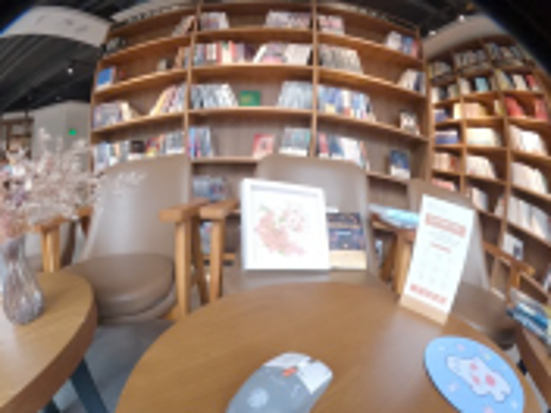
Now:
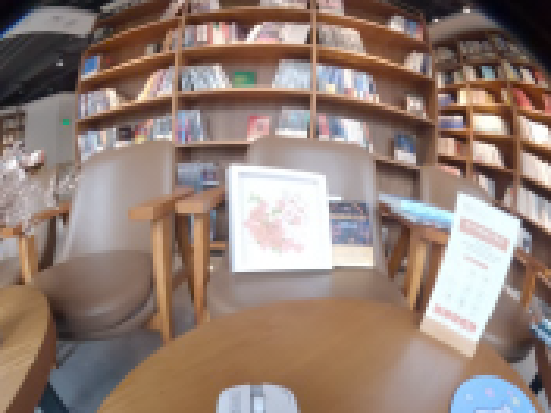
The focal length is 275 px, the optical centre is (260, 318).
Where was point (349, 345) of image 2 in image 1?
[341, 311]
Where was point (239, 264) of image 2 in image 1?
[250, 263]
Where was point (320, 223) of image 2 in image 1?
[319, 231]
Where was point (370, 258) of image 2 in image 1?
[363, 261]
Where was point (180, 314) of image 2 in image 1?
hidden
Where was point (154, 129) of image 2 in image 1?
[166, 144]
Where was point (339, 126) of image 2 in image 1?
[337, 145]
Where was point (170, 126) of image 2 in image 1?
[182, 142]
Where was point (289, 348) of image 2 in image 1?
[296, 311]
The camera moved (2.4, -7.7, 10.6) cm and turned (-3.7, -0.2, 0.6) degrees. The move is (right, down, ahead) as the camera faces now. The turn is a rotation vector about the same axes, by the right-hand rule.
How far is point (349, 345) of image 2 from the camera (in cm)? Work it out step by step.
Match in image 1: (341, 311)
Lens distortion: small
With the camera's turn undone = (341, 311) rotated by (3.7, 0.2, -0.6) degrees = (342, 292)
Shift in y = 292 - 345 = -53 px
Pixels from centre = 292 - 318 = -26 px
Depth = (focal length * move down - pixels from centre * move ahead) / shift = (275 * (-7.7) - (-26) * 10.6) / (-53) = (-2117.5 - (-275.6)) / (-53) = -1841.9 / (-53) = 34.8 cm
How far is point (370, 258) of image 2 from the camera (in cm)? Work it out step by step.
Match in image 1: (363, 261)
Lens distortion: too large to triangulate
Depth ≈ 78.0 cm
